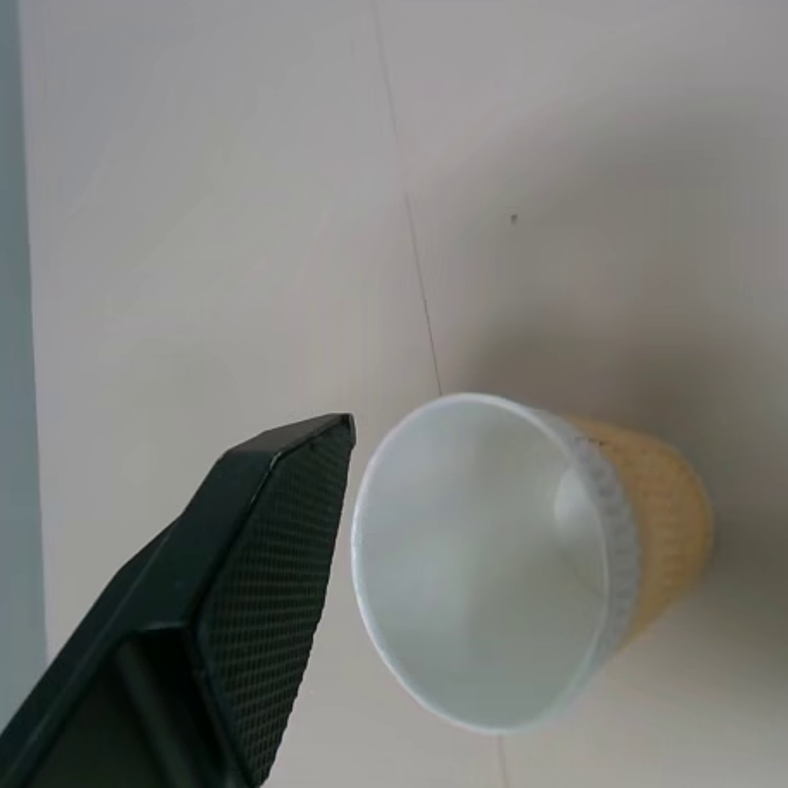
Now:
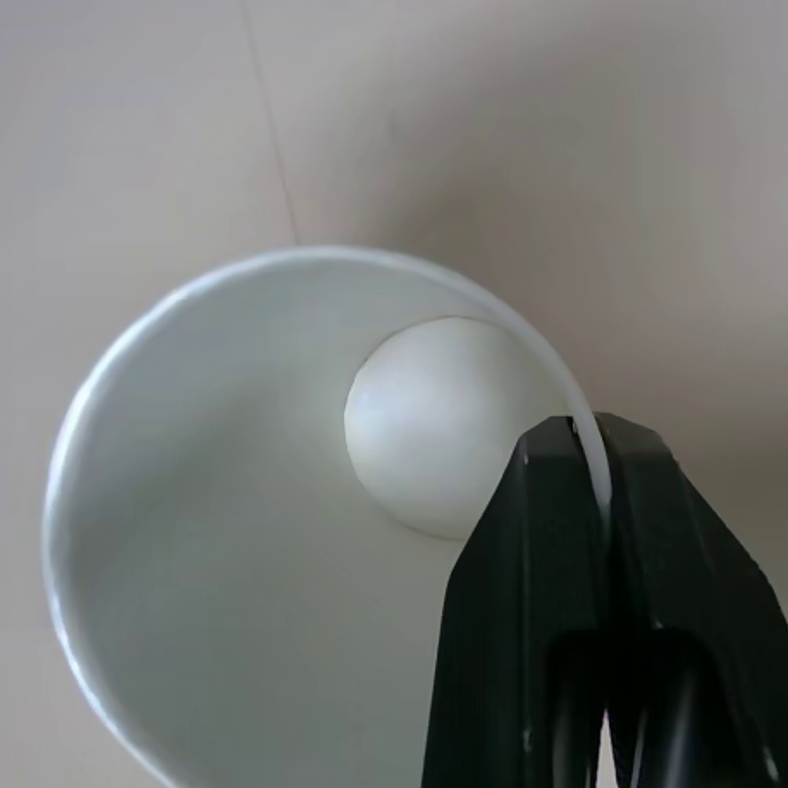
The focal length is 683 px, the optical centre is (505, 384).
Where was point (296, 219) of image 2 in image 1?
[423, 296]
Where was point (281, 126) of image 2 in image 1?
[415, 219]
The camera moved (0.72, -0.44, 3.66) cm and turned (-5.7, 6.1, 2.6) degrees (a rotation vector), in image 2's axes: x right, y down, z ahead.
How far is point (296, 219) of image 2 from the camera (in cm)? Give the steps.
In image 1: (423, 296)
Lens distortion: small
With the camera's turn undone = (423, 296) rotated by (5.7, -6.1, -2.6) degrees = (340, 229)
Parallax in x = 340 - 296 = 44 px
Pixels from centre = 340 - 505 = -165 px
Depth = (focal length * move right - pixels from centre * move ahead) / parallax = (683 * 0.72 - (-165) * 3.66) / 44 = (491.76 - (-603.9)) / 44 = 1095.66 / 44 = 24.9 cm
